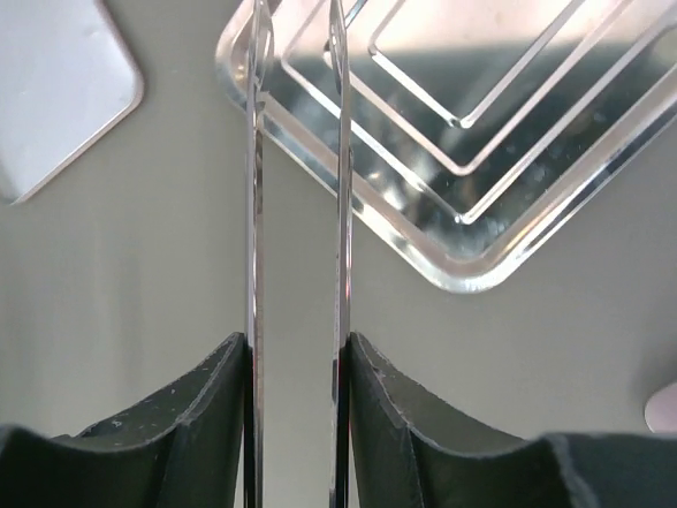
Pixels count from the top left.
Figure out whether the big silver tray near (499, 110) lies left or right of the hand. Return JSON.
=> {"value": "right"}
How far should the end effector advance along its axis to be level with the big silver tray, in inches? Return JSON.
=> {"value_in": 7.4}
